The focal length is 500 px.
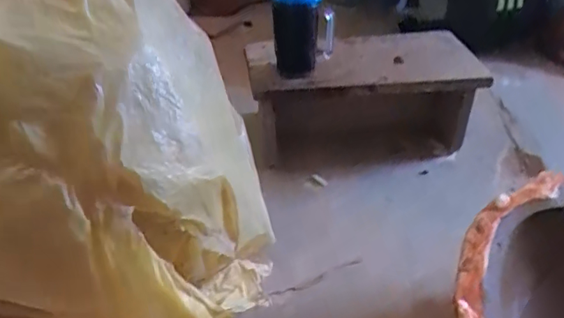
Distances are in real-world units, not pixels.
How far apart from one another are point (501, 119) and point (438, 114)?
0.649 ft

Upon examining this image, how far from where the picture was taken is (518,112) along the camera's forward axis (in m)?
0.987

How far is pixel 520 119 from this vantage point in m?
0.979

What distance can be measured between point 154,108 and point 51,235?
14.3cm

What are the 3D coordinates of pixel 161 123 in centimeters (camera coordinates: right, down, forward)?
(-10.9, -3.2, 45.1)

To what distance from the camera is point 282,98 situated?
79.1cm

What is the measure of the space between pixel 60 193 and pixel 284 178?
502 mm

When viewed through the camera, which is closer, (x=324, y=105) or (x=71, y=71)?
(x=71, y=71)

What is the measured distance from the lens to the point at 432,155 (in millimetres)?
895

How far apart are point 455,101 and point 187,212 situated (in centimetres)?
51.9

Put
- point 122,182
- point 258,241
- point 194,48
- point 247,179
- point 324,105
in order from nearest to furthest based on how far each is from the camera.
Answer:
point 122,182 → point 194,48 → point 247,179 → point 258,241 → point 324,105

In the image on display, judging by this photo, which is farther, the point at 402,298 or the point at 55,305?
the point at 402,298

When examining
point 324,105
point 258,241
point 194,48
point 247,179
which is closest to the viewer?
point 194,48

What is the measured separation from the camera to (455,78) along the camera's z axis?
796 mm

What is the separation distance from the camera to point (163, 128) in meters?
0.453

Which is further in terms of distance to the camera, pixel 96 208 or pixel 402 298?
pixel 402 298

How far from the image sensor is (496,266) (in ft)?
1.704

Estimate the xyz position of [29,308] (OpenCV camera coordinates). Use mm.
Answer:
(-245, 145, 488)

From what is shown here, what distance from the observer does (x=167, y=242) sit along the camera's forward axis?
0.552 m

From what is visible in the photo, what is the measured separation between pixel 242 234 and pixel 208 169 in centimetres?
16.5

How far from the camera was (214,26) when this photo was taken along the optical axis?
1243 millimetres

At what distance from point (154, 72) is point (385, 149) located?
56.7cm

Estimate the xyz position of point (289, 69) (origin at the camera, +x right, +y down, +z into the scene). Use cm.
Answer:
(1.3, -16.0, 89.6)
